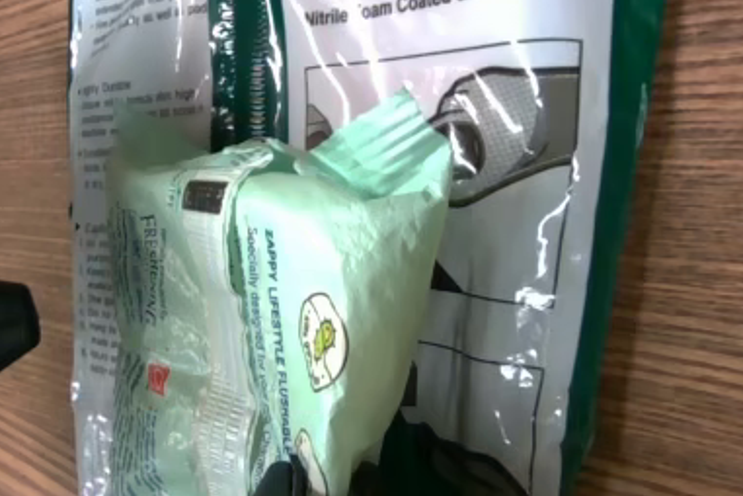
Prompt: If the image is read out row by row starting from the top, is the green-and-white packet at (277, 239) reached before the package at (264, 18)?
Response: no

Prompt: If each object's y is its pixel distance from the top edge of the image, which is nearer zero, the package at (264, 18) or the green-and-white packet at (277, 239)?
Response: the package

